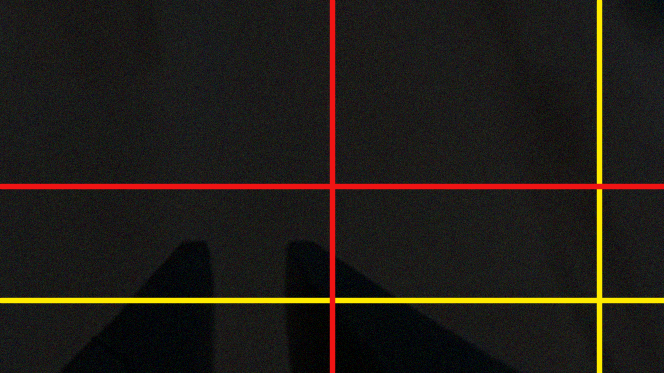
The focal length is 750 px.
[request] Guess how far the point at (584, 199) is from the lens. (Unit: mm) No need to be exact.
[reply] 214 millimeters.
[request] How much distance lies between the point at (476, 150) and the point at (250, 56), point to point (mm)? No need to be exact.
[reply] 68 millimeters.
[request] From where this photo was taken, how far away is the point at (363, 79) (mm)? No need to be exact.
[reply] 220 millimeters.
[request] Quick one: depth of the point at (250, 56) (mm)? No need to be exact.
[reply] 217 millimeters.
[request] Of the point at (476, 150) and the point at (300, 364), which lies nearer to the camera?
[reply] The point at (300, 364).
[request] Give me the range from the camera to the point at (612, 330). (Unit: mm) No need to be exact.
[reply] 198 millimeters.
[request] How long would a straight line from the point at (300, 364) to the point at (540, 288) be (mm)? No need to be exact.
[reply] 116 millimeters.
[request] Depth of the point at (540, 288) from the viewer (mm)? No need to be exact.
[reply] 200 millimeters.
